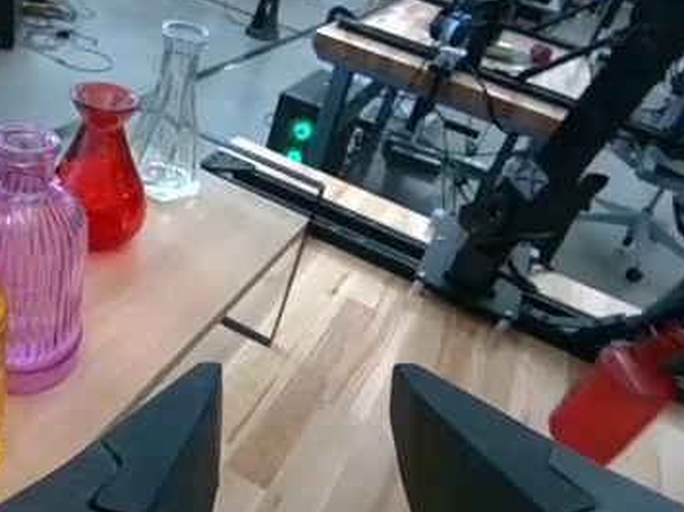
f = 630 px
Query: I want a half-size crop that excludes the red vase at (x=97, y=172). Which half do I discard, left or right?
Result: left
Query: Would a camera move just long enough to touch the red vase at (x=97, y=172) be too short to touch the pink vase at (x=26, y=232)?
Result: no
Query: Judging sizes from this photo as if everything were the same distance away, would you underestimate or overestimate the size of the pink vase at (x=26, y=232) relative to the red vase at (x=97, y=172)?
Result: overestimate
